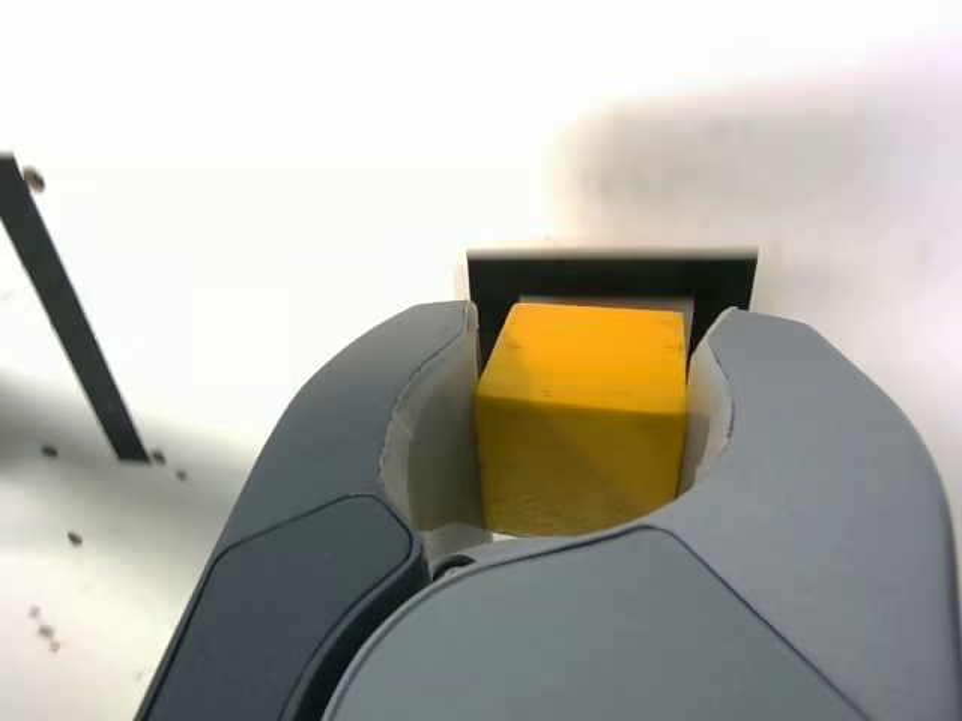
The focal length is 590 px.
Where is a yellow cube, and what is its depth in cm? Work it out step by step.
Location: (579, 409)
Endpoints: (477, 419), (684, 419)
Size in the image = 684 - 477 = 207 px
Actual size ≈ 3.8 cm
Depth = focal length * actual size / size in the image = 590 * 3.8 / 207 = 10.8 cm
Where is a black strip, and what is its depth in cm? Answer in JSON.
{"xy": [27, 233], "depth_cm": 23.7}
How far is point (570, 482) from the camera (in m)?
0.115
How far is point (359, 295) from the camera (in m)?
0.225
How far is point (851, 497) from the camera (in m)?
0.065
